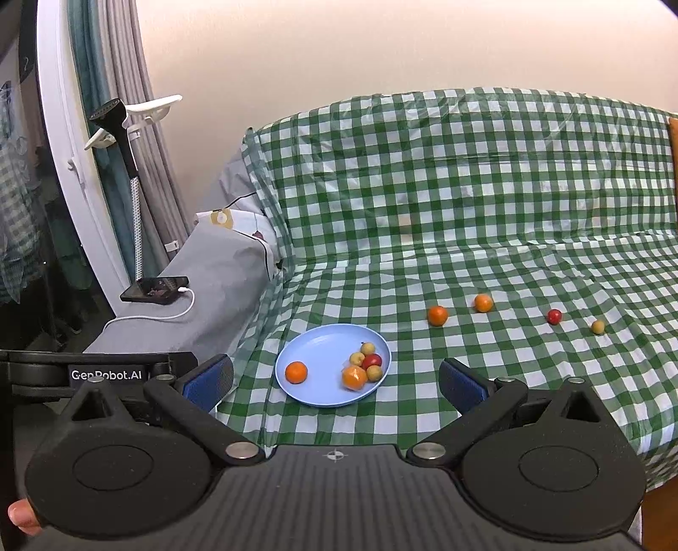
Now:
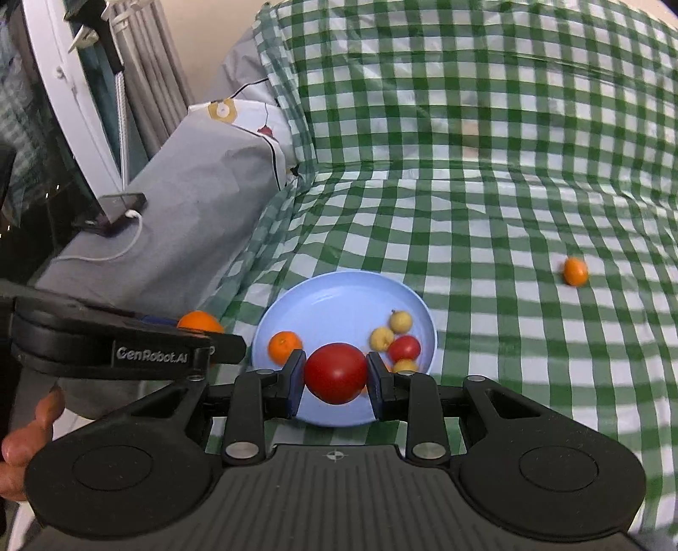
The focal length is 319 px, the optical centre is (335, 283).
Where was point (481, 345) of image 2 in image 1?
[420, 355]
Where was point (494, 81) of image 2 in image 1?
[419, 182]
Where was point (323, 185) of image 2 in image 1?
[302, 274]
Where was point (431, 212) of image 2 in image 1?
[380, 285]
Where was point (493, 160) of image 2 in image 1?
[423, 241]
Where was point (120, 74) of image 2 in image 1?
[135, 179]
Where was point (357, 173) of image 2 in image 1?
[325, 263]
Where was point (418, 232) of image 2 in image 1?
[373, 298]
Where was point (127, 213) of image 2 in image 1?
[179, 289]
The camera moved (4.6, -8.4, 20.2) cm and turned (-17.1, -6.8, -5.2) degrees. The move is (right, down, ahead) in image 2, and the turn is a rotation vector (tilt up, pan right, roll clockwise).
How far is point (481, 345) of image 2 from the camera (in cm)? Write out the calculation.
Match in image 1: (420, 355)
Lens distortion: too large to triangulate
Depth by eye ≈ 31.3 cm
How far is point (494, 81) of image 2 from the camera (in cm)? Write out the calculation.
Match in image 1: (419, 182)
Lens distortion: too large to triangulate
Depth by eye ≈ 44.0 cm
